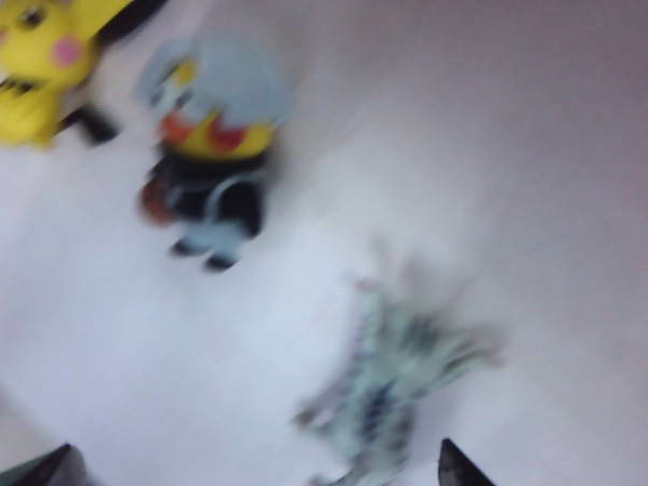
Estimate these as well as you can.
Compared with the right side of the image, does the left side show more or less of the panda at (210, 152)?
Answer:
more
If a robot used the panda at (210, 152)'s position as its estimate of where the yellow plush at (31, 60) is, which way would that estimate be off in the image, left or right?
Answer:
right
If you swept your eyes down from the top edge of the picture, which of the panda at (210, 152) or the yellow plush at (31, 60) would you come to first?
Answer:
the yellow plush
If the image is revealed gradually from the bottom up, which of the yellow plush at (31, 60) or the panda at (210, 152) appears first?
Answer:
the panda
